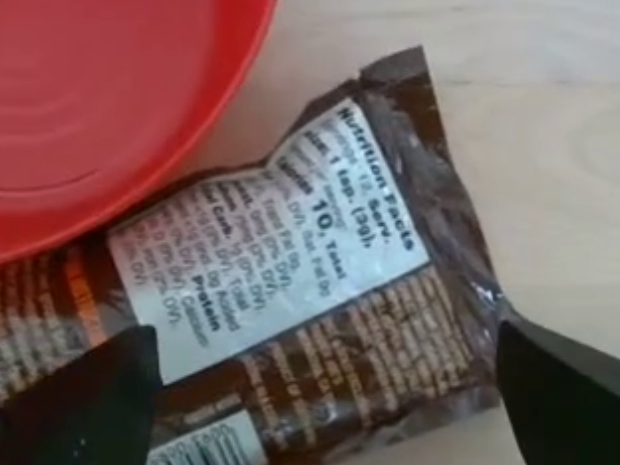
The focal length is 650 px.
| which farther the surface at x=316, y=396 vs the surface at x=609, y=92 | the surface at x=609, y=92 |
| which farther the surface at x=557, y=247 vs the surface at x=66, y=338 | the surface at x=557, y=247 |
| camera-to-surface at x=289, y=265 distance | 121 millimeters |
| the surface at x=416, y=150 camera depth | 136 millimeters |
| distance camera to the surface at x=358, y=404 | 124 millimeters |
